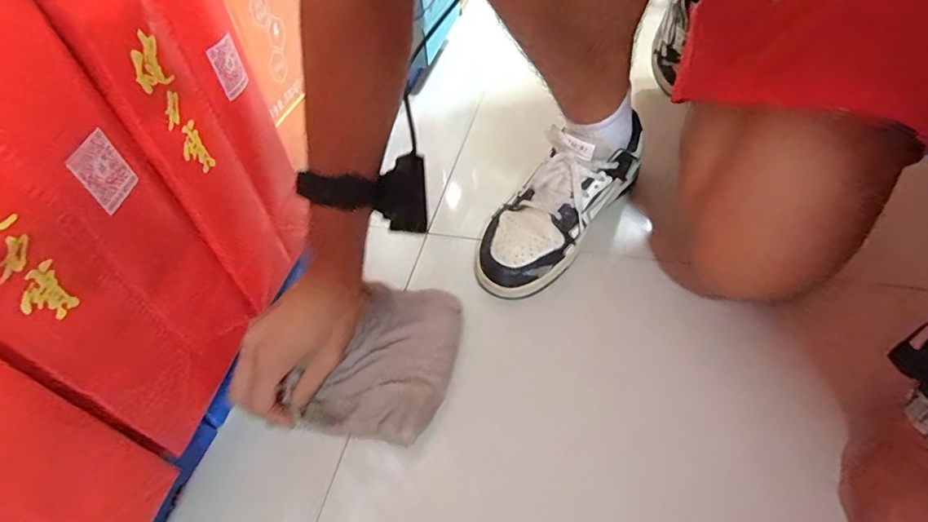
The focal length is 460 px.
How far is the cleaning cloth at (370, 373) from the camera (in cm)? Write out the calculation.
Endpoints: (435, 289), (356, 438)
True span ≈ 16.2 cm
Span in the image = sqrt((435 - 356)^2 + (438 - 289)^2) = 169 px
Distance from the camera = focal length * true span / span in the image = 460 * 16.2 / 169 = 44.1 cm
